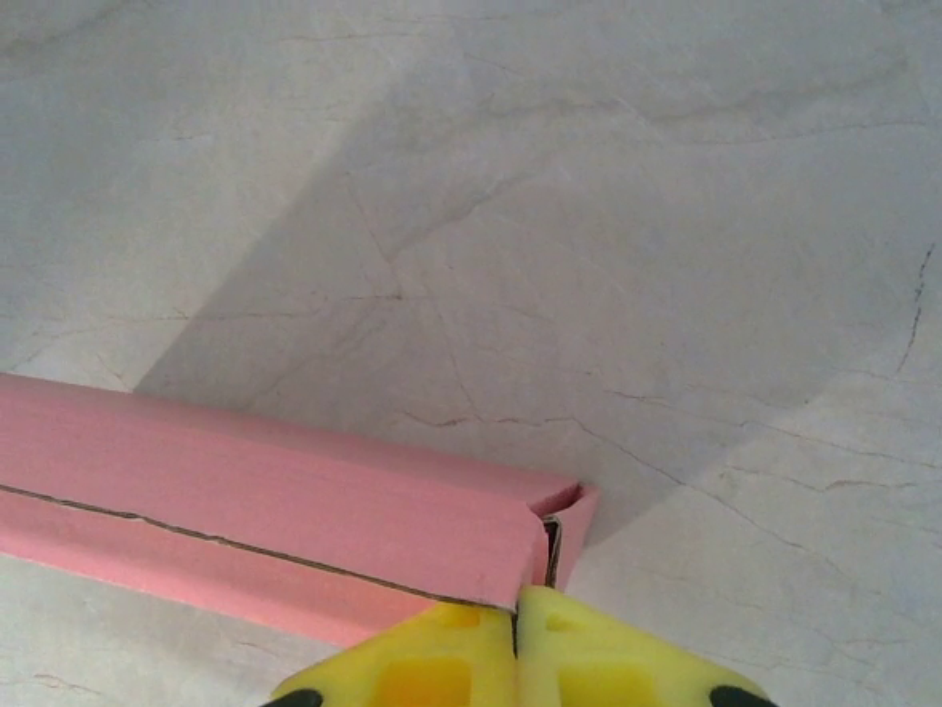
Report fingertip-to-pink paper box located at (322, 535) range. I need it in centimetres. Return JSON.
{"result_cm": 3.1}
